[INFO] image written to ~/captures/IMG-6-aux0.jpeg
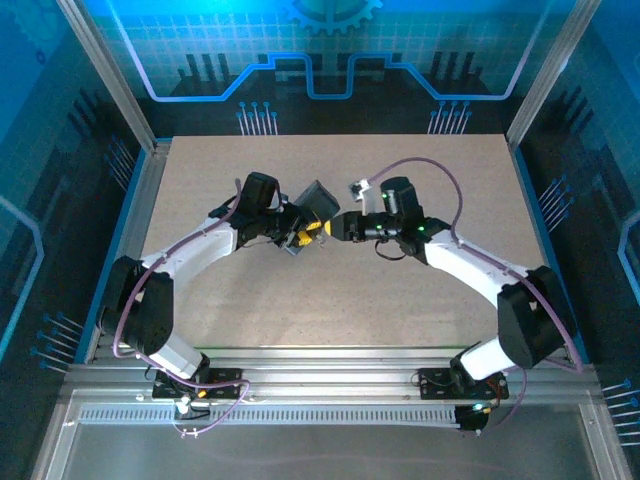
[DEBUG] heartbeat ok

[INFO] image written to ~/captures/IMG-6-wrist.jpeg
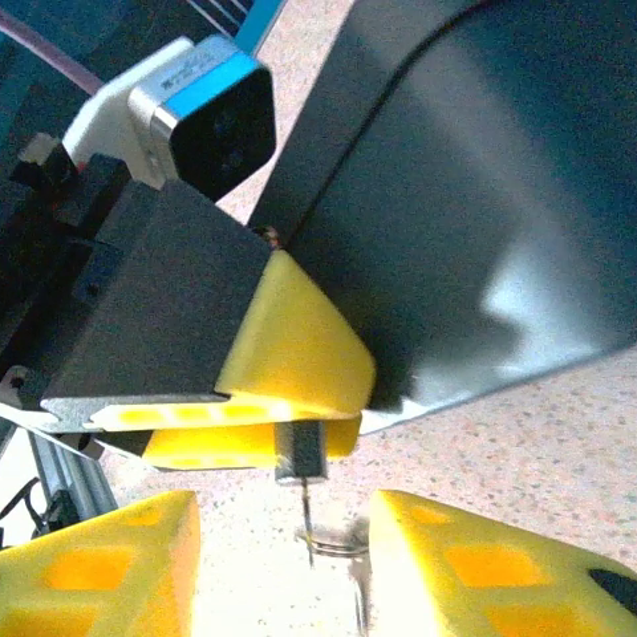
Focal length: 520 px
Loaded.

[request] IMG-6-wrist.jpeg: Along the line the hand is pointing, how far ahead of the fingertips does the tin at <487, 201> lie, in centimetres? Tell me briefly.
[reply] Approx. 2.2 cm.
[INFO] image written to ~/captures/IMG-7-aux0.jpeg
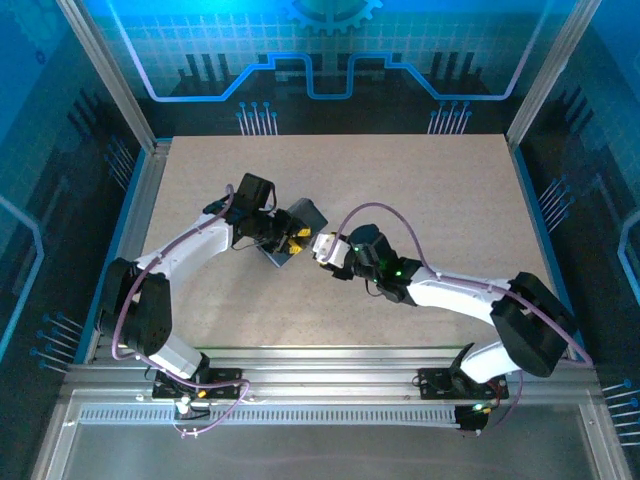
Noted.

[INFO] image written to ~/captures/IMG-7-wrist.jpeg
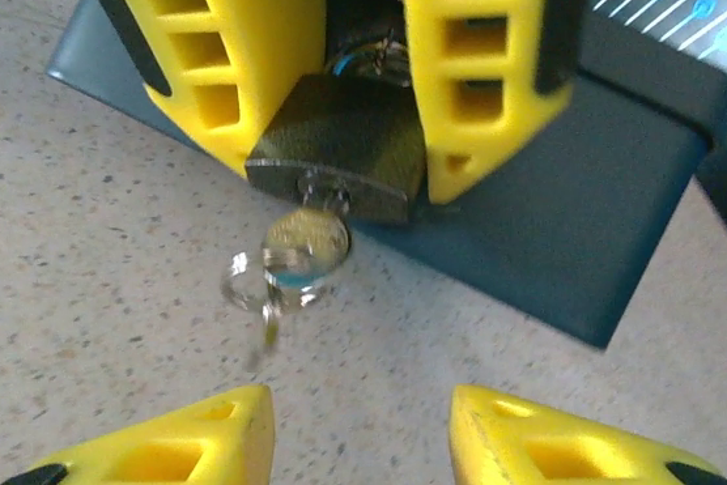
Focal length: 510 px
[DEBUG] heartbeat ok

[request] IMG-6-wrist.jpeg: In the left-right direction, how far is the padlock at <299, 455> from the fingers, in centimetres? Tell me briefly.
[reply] Estimate: 0.4 cm right.
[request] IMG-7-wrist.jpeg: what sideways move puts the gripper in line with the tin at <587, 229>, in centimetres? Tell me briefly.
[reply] 5.6 cm right.
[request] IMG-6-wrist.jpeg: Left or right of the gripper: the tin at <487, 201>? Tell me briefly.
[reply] Right, that's it.
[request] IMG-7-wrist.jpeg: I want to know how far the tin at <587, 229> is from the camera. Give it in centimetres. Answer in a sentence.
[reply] Its depth is about 12.5 cm.
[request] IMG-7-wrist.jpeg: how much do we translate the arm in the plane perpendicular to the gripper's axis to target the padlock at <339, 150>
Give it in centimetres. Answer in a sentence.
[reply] Move the gripper 0.4 cm left and 4.2 cm up.
